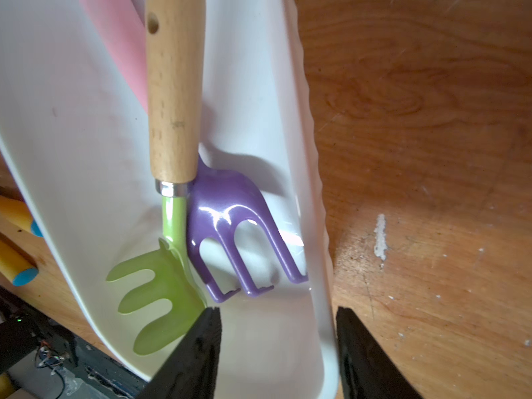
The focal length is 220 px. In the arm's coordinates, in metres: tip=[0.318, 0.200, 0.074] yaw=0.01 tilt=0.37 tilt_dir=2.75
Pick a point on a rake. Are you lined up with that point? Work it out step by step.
Rake: at (172, 103)
Where the gripper would land: (316, 248)
Error right in the picture ≈ -0.058 m
Error up in the picture ≈ 0.083 m
Picture right, in the arm's axes = (cos(yaw), sin(yaw)) = (cos(0.01), sin(0.01)) = (1.000, 0.010)
Picture up, in the arm's axes = (-sin(yaw), cos(yaw)) = (-0.010, 1.000)
Move = error right × picture right + error up × picture up = -0.058 × (1.000, 0.010) + 0.083 × (-0.010, 1.000) = (-0.059, 0.082) m
Goal = tip + move = (0.318, 0.200) + (-0.059, 0.082) = (0.259, 0.282) m
Length of the move = √((-0.059)² + 0.082²) = 0.101 m
Lined up (within 0.02 m)? 0.101 ≥ 0.02, so no
